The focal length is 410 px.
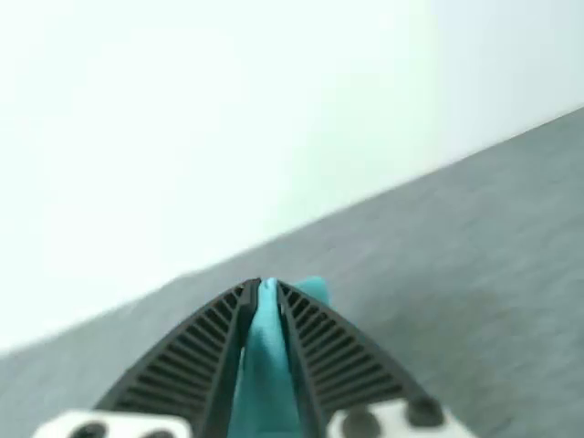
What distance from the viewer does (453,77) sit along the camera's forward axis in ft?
1.537

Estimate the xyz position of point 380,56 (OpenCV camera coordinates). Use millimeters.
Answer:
(94, -172, 431)

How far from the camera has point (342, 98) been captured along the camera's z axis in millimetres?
451

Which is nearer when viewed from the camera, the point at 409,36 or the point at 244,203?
the point at 409,36

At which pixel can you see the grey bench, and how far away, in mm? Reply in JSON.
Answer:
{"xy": [492, 236], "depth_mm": 459}

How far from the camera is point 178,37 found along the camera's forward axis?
1.245 ft

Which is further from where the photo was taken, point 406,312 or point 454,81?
point 454,81

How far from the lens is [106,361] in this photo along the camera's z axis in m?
0.486

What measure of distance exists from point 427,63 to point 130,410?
461 millimetres

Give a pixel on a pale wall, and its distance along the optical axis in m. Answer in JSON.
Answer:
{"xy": [228, 119], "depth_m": 0.436}

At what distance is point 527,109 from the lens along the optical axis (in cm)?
52.6

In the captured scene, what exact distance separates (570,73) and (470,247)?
0.262 metres

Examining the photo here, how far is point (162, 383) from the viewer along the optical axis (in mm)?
87

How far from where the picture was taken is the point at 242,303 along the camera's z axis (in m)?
0.118

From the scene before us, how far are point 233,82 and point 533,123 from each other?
1.307 feet

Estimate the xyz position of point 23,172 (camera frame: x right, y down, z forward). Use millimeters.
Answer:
(-268, -49, 415)

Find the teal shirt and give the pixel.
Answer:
[264, 366]

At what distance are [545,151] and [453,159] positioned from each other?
0.108m

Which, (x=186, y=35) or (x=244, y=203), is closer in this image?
(x=186, y=35)

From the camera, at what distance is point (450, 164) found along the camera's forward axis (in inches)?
21.52
